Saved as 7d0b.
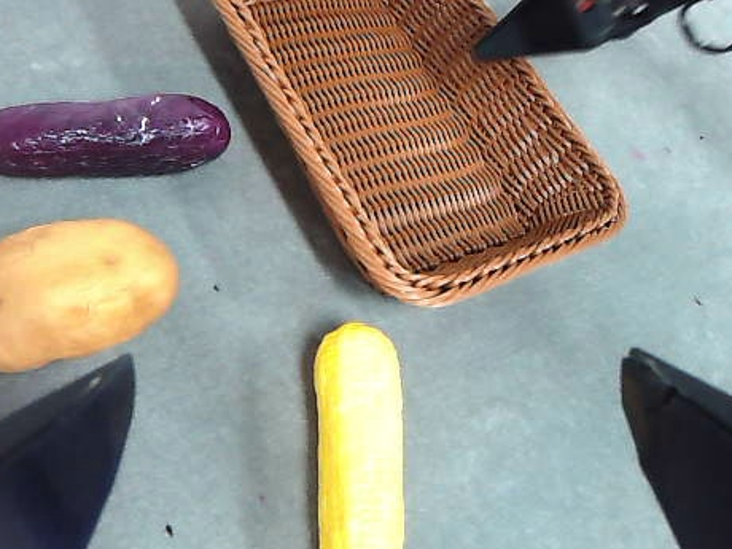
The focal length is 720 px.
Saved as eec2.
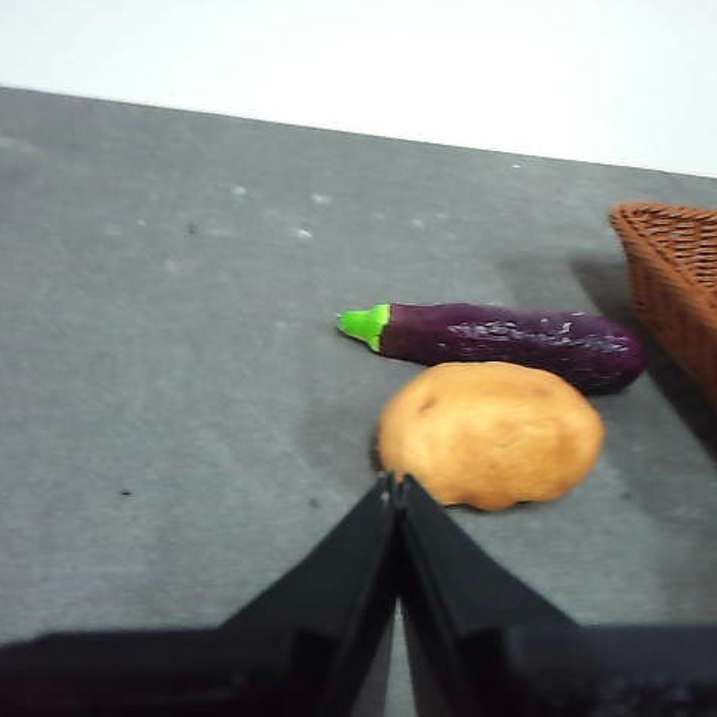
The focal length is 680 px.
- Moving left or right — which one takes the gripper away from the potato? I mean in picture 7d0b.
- right
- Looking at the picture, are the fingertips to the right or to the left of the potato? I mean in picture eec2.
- left
